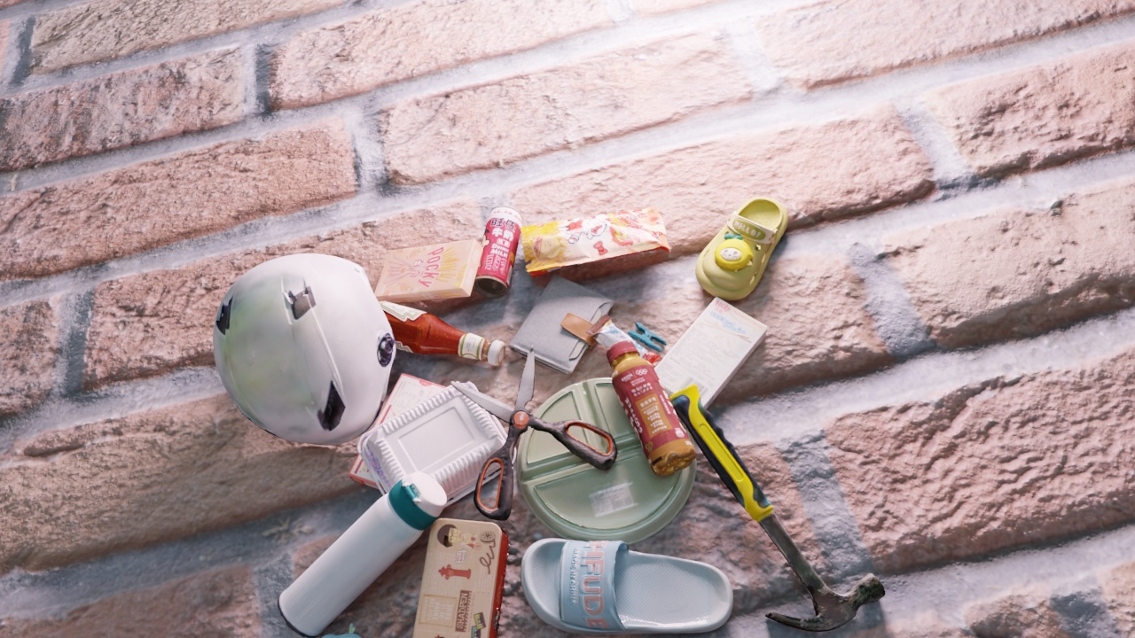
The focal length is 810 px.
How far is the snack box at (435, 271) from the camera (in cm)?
117.8
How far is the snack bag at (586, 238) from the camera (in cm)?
117.5
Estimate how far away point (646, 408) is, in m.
0.984
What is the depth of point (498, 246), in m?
1.171
